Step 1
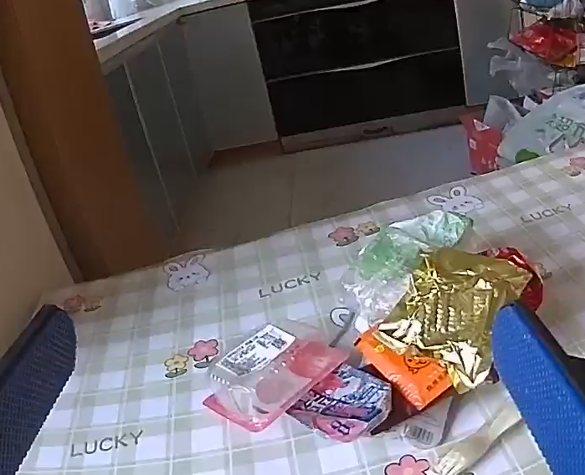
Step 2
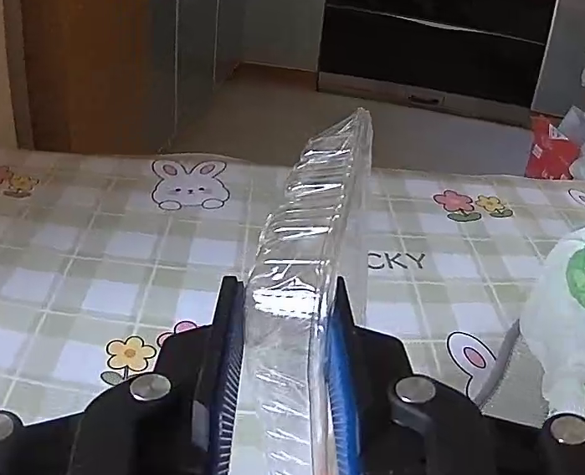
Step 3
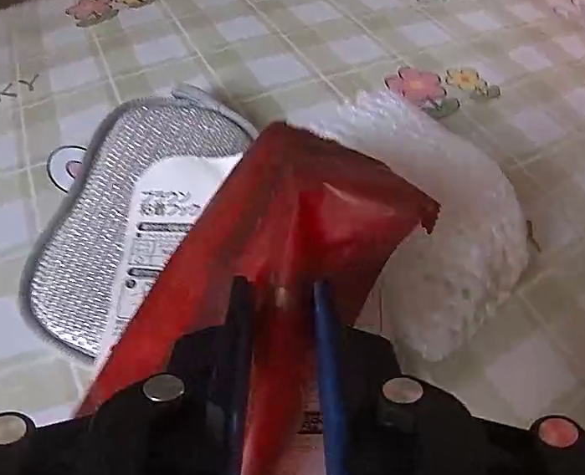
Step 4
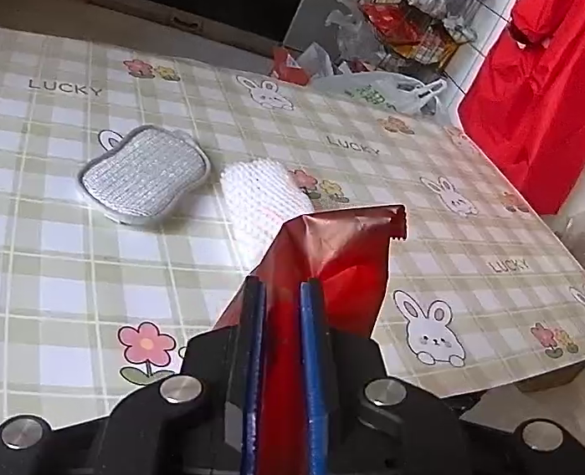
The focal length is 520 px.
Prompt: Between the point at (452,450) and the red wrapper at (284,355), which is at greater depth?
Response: the red wrapper at (284,355)

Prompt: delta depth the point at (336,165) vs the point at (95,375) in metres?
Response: 0.4 meters

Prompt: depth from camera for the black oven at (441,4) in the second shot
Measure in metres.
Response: 1.8 meters

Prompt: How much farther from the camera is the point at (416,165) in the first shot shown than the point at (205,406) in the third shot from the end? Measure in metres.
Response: 2.0 meters

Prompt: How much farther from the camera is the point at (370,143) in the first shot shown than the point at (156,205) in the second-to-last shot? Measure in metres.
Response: 2.1 meters

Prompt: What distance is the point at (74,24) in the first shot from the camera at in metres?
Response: 1.0 meters

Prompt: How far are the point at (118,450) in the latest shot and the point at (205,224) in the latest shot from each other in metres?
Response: 0.4 meters

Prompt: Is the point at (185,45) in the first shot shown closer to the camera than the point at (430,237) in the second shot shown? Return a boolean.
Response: false

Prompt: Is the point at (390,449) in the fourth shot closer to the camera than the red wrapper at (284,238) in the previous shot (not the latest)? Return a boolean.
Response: true

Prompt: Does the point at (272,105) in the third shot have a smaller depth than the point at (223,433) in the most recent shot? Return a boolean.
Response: false

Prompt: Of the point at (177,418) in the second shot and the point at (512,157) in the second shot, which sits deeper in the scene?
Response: the point at (512,157) in the second shot

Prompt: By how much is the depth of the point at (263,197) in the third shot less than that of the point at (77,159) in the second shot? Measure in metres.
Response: 0.4 meters

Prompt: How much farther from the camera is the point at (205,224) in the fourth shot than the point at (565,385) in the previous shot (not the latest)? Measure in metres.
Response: 0.3 meters

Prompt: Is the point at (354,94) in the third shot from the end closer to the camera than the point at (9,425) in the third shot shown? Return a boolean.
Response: false

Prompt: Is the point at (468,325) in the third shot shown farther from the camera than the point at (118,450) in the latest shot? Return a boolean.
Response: true

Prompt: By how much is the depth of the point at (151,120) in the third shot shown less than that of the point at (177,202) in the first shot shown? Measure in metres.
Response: 1.5 meters

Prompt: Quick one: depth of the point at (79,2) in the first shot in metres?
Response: 1.0 meters

